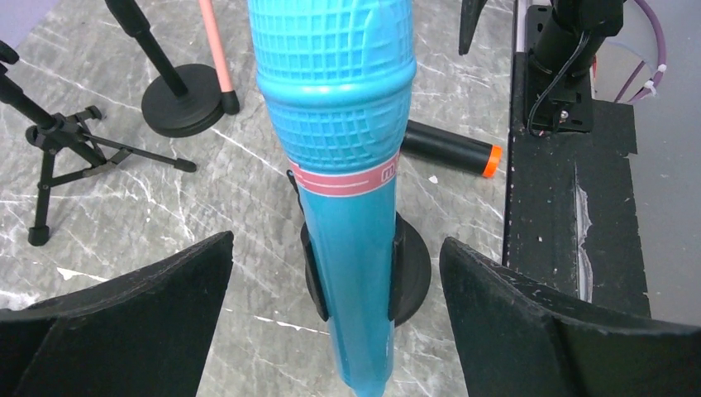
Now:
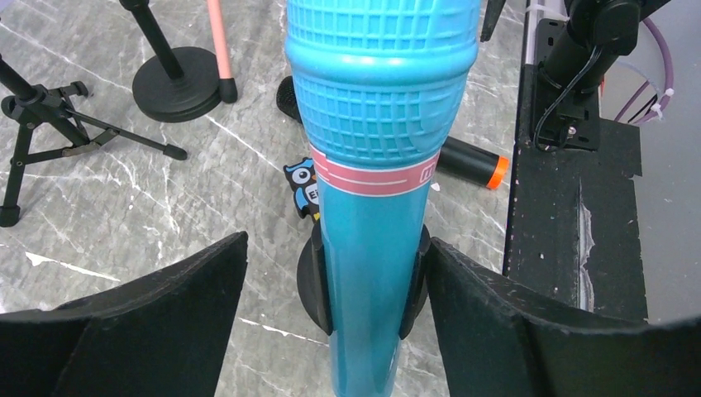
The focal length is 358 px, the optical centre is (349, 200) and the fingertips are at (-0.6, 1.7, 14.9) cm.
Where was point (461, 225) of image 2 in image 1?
[460, 214]
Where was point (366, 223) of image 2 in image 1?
[341, 219]
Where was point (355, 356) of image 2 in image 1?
[352, 340]
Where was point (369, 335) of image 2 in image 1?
[362, 320]
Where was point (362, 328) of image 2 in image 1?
[355, 314]
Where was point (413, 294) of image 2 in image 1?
[394, 279]
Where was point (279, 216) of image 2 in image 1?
[286, 218]
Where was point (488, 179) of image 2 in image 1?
[483, 169]
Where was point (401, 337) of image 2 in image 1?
[392, 321]
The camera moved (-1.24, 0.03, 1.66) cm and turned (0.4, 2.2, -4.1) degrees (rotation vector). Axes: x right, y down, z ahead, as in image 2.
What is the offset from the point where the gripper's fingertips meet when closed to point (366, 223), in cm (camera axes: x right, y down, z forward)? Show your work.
Match in image 1: (341, 219)
Lens distortion: small
With the camera's turn undone = (341, 219) rotated by (-0.4, -2.2, 4.1) degrees = (326, 220)
Shift in x = 326 - 366 = -40 px
Pixels from centre = 326 - 349 = -23 px
Depth = (focal length * move right - pixels from centre * move ahead) / shift = (358 * (-1.24) - (-23) * 1.66) / (-40) = (-443.92 - (-38.18)) / (-40) = -405.74 / (-40) = 10.1 cm
Right of the camera = (x - centre x) * depth / focal length = (366 - 349) * 10.1 / 358 = 0.5 cm
Down from the camera = (y - centre y) * depth / focal length = (223 - 200) * 10.1 / 358 = 0.6 cm
From the fingertips = (right, down, depth) - fingertips = (0.5, 0.6, 10.1) - (-0.6, 1.7, 14.9) = (1.1, -1.1, -4.8) cm
Between the fingers? no
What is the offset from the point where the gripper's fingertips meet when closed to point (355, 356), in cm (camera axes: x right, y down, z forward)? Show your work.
Match in image 1: (352, 340)
Lens distortion: small
With the camera's turn undone = (352, 340) rotated by (-0.4, -2.2, 4.1) degrees = (328, 342)
Shift in x = 328 - 355 = -27 px
Pixels from centre = 328 - 349 = -21 px
Depth = (focal length * move right - pixels from centre * move ahead) / shift = (358 * (-1.24) - (-21) * 1.66) / (-27) = (-443.92 - (-34.86)) / (-27) = -409.06 / (-27) = 15.2 cm
Right of the camera = (x - centre x) * depth / focal length = (355 - 349) * 15.2 / 358 = 0.3 cm
Down from the camera = (y - centre y) * depth / focal length = (356 - 200) * 15.2 / 358 = 6.6 cm
From the fingertips = (right, down, depth) - fingertips = (0.3, 6.6, 15.2) - (-0.6, 1.7, 14.9) = (0.9, 4.9, 0.3) cm
Between the fingers? no
